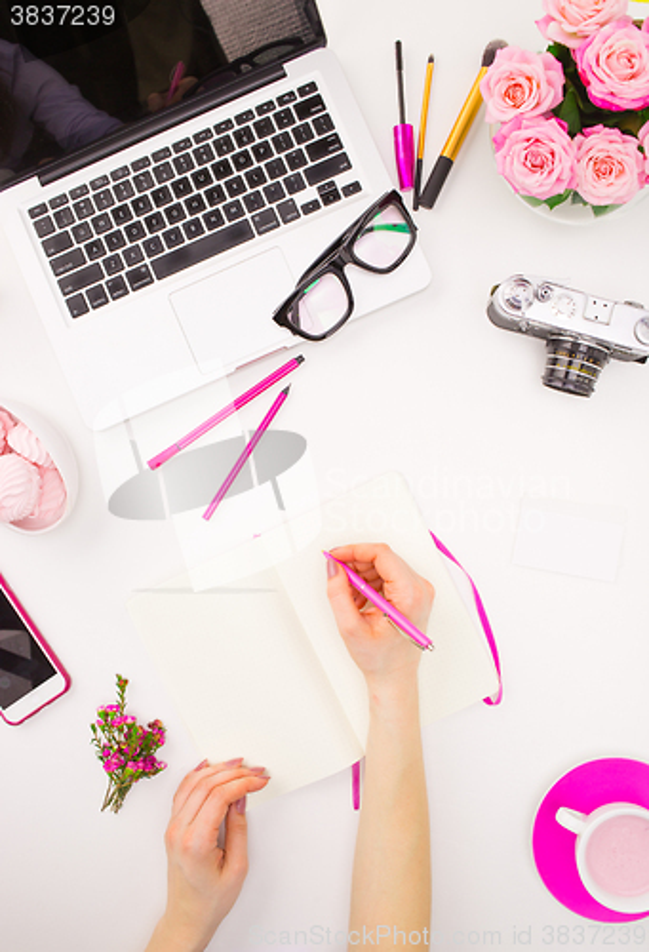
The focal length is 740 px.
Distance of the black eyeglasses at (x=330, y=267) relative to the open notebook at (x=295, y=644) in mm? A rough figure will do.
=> Straight line: 330 millimetres.
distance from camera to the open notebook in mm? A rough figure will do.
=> It's about 663 millimetres away.
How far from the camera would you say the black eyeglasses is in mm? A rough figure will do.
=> Around 622 millimetres.
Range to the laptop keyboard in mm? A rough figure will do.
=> 625 millimetres, roughly.
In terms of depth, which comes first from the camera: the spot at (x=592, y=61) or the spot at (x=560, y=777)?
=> The spot at (x=592, y=61).
